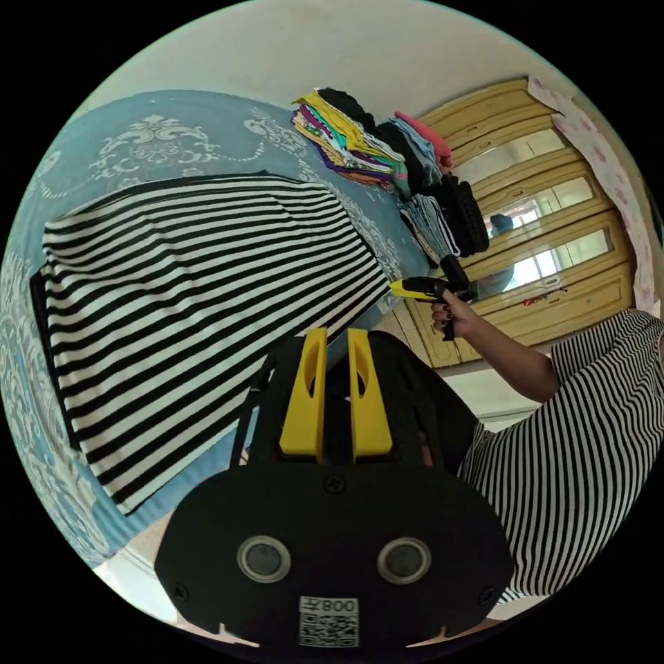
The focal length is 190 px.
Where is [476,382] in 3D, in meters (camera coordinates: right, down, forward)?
(1.359, 0.433, 1.545)

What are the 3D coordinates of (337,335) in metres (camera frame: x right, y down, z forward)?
(0.005, -0.003, 0.345)

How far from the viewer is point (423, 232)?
913mm

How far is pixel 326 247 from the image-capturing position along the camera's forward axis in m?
0.40

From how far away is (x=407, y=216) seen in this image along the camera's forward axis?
920 millimetres

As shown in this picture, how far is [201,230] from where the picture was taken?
0.22 m

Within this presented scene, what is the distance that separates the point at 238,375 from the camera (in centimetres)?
21.6

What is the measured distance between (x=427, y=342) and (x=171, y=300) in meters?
1.90

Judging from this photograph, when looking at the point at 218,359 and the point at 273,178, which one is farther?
the point at 273,178

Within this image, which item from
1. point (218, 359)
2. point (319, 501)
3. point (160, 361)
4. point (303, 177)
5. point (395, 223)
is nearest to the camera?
point (319, 501)

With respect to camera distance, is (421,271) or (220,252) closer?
(220,252)

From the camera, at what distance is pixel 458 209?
2.416 ft

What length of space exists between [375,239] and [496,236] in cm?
115.3

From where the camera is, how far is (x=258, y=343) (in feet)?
0.81

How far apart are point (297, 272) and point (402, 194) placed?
1.10 metres

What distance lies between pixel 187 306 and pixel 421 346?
75.10 inches

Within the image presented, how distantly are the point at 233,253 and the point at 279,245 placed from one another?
0.297 feet

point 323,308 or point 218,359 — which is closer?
point 218,359

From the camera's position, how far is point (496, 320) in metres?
1.25

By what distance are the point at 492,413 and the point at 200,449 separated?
2403 mm

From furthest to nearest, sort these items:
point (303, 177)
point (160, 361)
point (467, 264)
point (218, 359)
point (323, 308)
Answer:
point (467, 264)
point (303, 177)
point (323, 308)
point (218, 359)
point (160, 361)

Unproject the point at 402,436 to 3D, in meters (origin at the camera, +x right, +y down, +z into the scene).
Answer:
(0.025, 0.037, 0.064)

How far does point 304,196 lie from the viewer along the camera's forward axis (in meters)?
0.40
